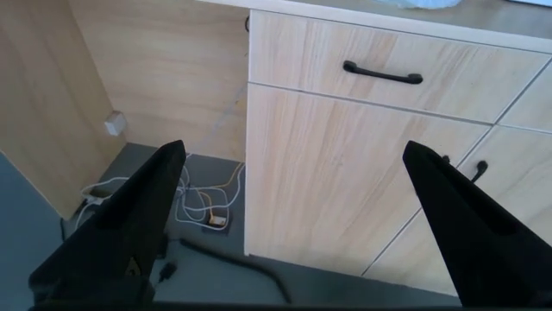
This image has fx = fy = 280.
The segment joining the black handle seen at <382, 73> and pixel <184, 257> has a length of 0.976 m.
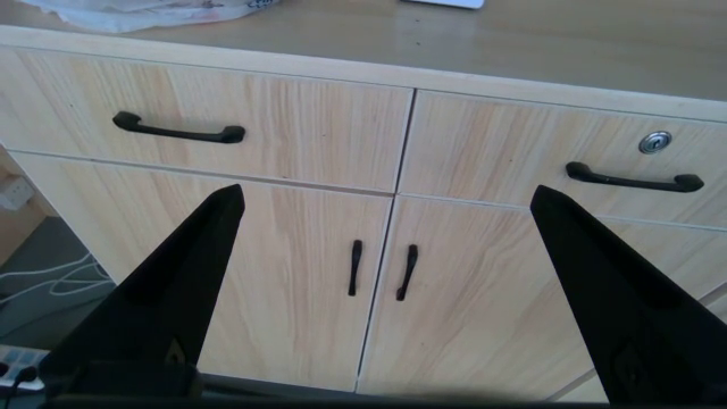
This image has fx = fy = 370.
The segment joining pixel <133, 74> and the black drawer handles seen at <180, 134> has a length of 0.061 m.
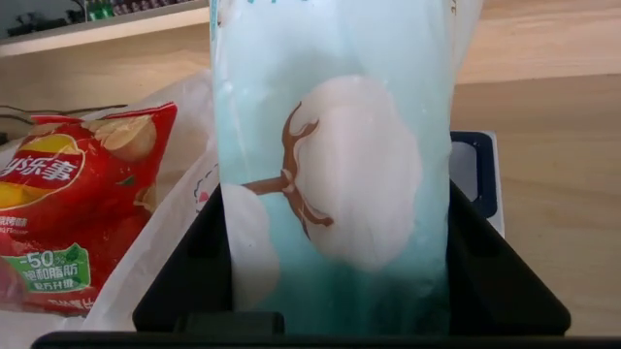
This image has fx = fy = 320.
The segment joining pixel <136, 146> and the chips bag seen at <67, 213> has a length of 0.076 m.
